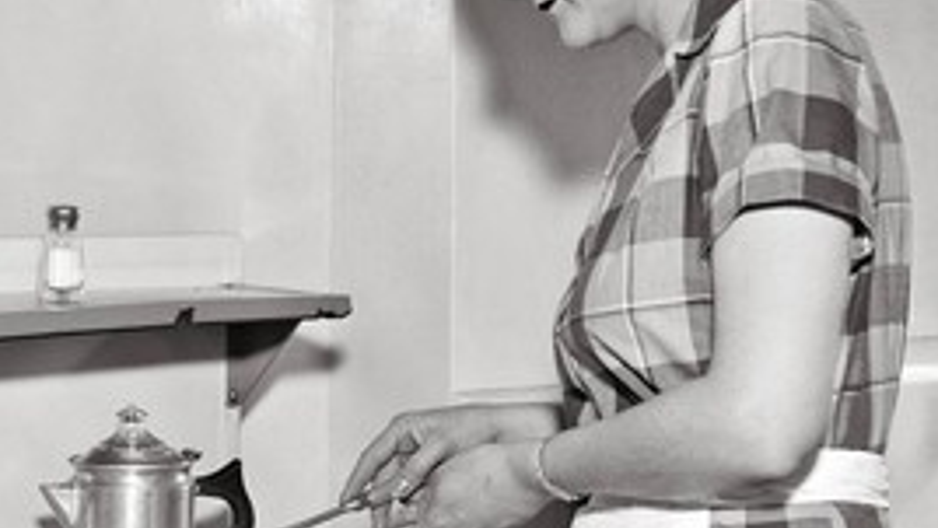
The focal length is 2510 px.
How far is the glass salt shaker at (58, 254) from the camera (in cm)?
277.5
